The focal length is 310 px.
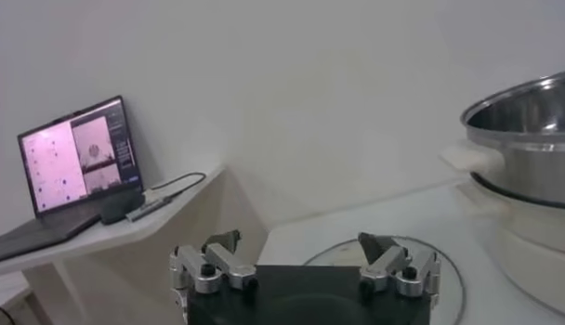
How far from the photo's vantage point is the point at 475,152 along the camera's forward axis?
33.8cm

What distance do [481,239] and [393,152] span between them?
0.28 meters

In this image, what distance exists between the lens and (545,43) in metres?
0.60

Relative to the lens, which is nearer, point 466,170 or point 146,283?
point 466,170

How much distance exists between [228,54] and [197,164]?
300mm

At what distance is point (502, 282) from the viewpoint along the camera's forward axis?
402mm

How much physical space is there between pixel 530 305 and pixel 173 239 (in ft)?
2.71

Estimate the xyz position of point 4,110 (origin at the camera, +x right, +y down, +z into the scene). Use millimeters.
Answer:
(-832, -157, 924)

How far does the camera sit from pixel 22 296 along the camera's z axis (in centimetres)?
108.0

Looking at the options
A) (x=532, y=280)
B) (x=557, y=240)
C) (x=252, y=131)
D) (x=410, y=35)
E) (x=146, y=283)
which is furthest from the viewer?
(x=146, y=283)

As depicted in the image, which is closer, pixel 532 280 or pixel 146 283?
pixel 532 280

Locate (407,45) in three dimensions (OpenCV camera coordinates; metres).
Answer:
(0.270, -0.253, 0.657)

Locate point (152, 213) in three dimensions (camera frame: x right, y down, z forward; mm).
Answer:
(-233, 91, 552)

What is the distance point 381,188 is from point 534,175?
458mm

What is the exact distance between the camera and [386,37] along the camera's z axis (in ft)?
2.17

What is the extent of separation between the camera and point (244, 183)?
817mm

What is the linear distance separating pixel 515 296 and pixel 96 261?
3.534 ft

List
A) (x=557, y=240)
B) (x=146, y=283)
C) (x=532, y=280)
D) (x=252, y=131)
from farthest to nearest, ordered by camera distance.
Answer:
(x=146, y=283) > (x=252, y=131) > (x=532, y=280) > (x=557, y=240)

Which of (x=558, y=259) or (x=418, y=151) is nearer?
(x=558, y=259)

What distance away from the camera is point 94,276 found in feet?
3.24

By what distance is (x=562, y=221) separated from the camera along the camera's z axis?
283mm

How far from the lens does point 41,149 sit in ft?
2.93

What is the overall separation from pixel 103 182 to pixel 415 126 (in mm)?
813
